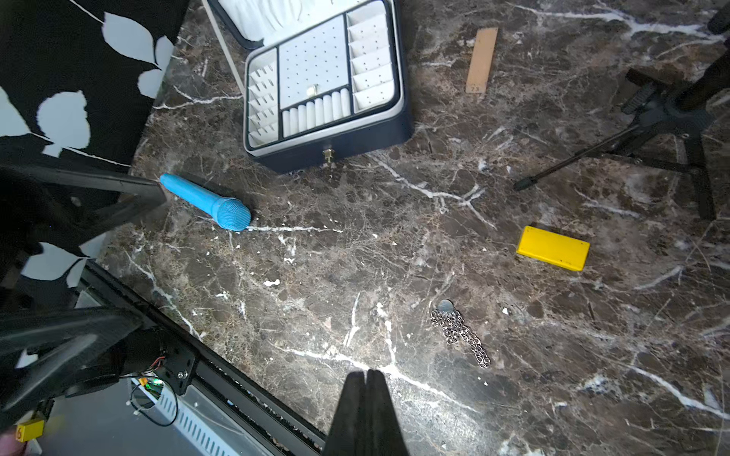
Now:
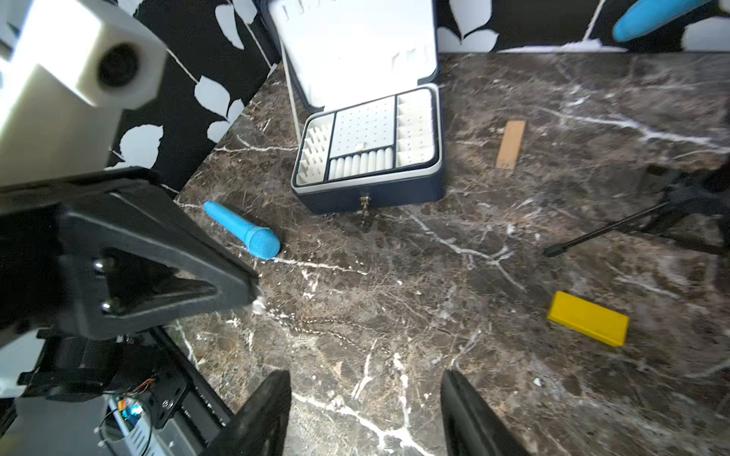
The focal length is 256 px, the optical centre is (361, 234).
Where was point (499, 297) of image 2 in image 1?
[471, 238]
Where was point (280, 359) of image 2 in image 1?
[274, 322]
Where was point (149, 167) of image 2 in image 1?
[86, 144]
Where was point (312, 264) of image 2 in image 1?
[287, 228]
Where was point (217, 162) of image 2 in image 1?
[161, 124]
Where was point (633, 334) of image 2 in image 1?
[594, 257]
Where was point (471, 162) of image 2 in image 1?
[439, 88]
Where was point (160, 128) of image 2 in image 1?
[79, 94]
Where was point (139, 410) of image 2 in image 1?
[160, 382]
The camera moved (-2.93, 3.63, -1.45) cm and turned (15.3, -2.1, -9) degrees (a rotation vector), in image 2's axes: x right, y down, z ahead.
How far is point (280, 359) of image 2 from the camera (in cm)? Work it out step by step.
Match in image 1: (274, 322)
Lens distortion: small, but non-square pixels can throw off triangulation
Depth by eye ≈ 36.5 cm
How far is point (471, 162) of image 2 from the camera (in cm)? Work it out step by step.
Match in image 1: (439, 88)
Lens distortion: small, but non-square pixels can throw off triangulation
Depth by eye ≈ 39.7 cm
